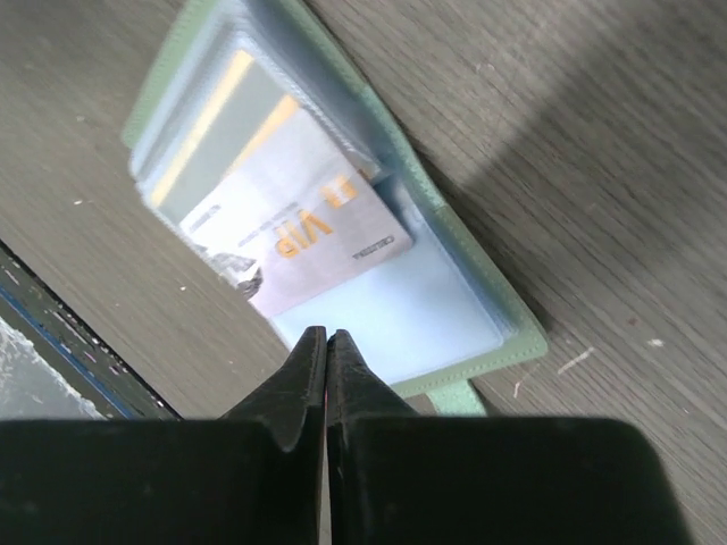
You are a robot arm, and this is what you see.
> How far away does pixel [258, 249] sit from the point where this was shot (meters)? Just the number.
0.180
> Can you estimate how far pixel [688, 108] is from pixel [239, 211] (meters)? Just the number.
0.132
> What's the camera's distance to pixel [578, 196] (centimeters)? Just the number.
13.7
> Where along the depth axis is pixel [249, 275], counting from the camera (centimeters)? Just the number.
19.1
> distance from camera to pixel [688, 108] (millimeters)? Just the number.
115
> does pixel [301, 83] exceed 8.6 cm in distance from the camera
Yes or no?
yes
